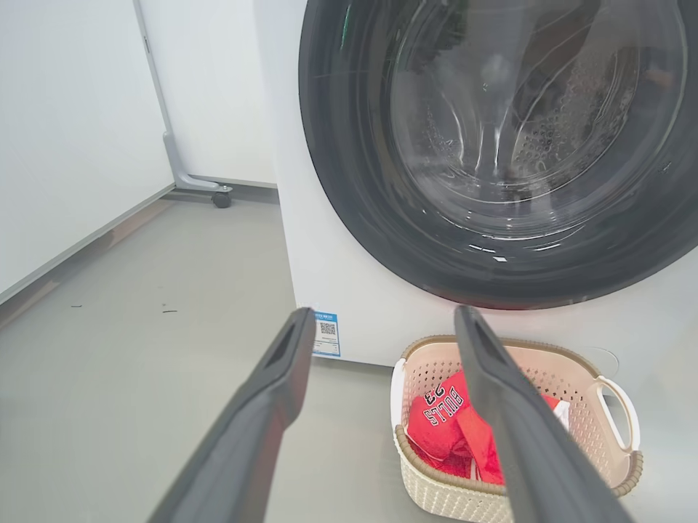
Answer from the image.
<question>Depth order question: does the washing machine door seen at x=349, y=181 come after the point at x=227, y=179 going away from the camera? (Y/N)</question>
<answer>N</answer>
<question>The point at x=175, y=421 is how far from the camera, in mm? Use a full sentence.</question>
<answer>From where the picture was taken, the point at x=175, y=421 is about 500 millimeters away.</answer>
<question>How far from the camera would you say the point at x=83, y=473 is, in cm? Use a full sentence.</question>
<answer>The z-distance from the camera to the point at x=83, y=473 is 42.8 centimeters.</answer>
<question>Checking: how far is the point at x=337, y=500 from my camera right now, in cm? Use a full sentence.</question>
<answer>The camera sees the point at x=337, y=500 at a depth of 44.7 centimeters.</answer>
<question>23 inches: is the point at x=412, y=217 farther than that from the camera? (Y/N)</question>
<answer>N</answer>
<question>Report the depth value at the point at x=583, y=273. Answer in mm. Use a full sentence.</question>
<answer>The camera is separated from the point at x=583, y=273 by 401 millimeters.</answer>
